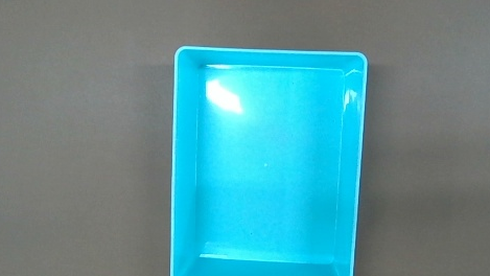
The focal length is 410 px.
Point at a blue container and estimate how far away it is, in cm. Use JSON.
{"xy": [270, 120], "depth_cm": 61.3}
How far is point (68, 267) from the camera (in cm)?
64.2
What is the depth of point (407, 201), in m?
0.619
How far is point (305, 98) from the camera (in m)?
0.608
